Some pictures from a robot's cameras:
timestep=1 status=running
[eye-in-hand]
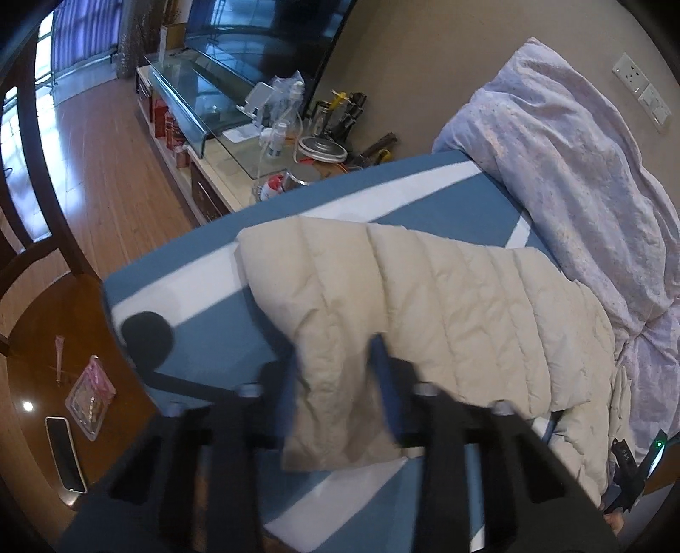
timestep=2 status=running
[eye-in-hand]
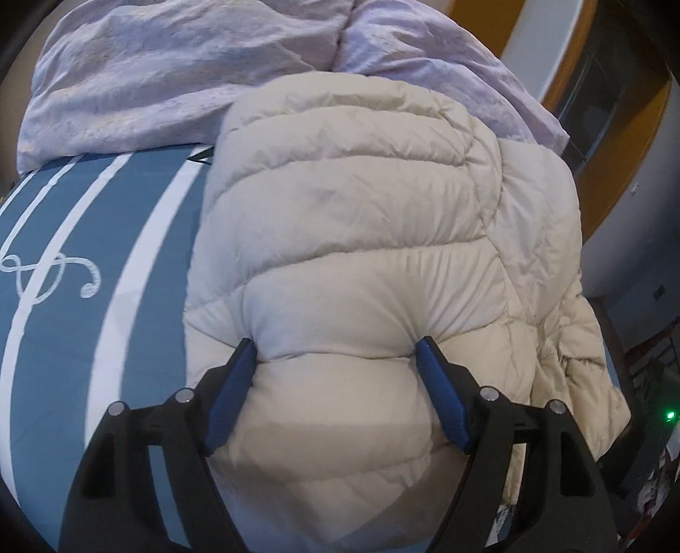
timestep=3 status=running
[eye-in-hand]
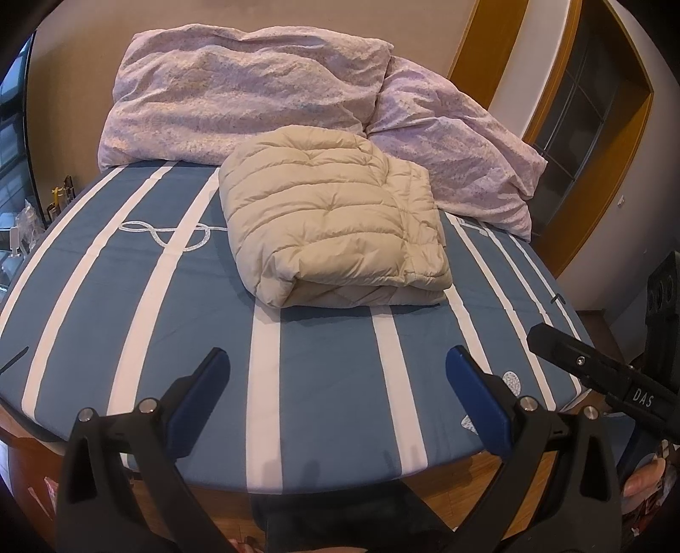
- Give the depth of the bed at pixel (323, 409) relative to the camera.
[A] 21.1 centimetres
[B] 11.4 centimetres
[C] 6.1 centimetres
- A
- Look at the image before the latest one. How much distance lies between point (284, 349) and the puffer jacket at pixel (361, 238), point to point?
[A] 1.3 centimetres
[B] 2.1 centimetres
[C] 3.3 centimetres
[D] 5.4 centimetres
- D
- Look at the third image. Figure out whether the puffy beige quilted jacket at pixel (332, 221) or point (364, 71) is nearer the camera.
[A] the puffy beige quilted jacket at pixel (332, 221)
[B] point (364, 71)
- A
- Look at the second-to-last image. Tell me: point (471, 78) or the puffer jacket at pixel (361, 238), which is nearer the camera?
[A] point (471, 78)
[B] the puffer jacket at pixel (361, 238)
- B
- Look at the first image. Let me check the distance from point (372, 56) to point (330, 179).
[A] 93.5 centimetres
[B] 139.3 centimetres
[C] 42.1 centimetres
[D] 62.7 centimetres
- D
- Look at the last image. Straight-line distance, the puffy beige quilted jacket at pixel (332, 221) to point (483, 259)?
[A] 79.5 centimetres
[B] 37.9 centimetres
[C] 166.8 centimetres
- B
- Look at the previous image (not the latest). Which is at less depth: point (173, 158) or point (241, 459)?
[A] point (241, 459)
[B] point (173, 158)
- A
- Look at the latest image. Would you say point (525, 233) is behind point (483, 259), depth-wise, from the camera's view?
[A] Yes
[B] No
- A
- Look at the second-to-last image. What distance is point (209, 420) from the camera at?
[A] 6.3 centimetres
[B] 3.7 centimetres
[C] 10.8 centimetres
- A
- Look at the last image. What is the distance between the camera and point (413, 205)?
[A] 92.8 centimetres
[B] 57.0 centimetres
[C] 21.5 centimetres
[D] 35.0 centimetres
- D
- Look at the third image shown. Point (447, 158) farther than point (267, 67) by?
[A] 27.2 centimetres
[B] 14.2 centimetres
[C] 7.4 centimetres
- B
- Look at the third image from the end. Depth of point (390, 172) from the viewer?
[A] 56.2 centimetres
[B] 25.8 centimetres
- B
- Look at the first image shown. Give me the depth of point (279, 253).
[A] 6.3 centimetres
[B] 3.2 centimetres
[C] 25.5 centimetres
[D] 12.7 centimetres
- D
